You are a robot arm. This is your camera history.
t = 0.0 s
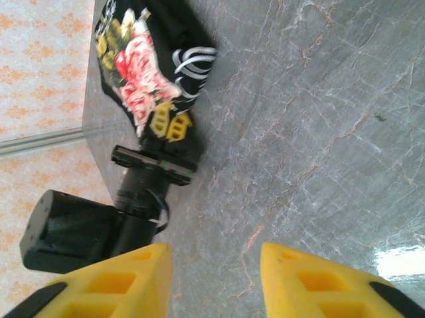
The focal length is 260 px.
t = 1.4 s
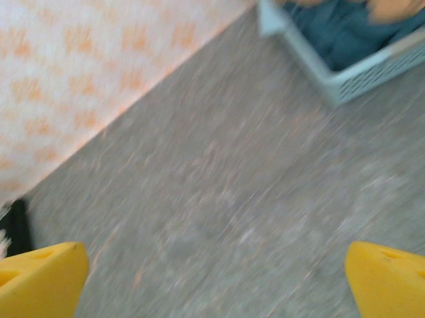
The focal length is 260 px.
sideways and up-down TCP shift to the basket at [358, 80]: right: 17.2 centimeters, up: 2.1 centimeters
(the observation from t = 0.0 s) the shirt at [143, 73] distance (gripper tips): 29.2 centimeters
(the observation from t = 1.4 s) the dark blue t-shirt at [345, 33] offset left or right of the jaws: right: 15.9 centimeters
